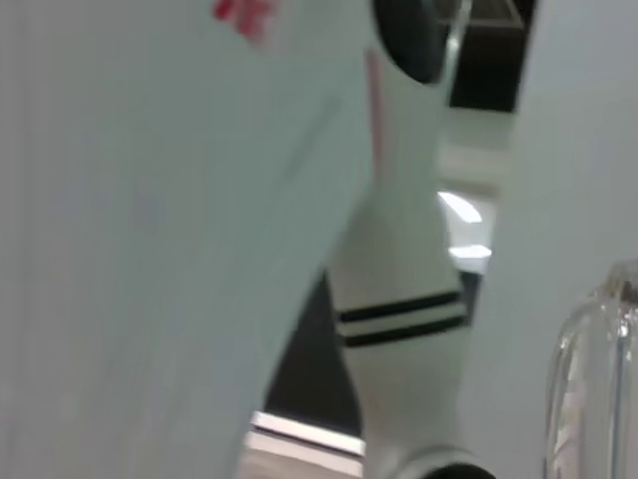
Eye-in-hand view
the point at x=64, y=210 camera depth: 8.5 inches.
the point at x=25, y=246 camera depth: 8.3 inches.
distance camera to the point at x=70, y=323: 9.0 inches.
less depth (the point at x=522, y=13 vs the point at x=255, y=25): The point at x=255, y=25.
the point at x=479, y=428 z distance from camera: 31.4 inches.
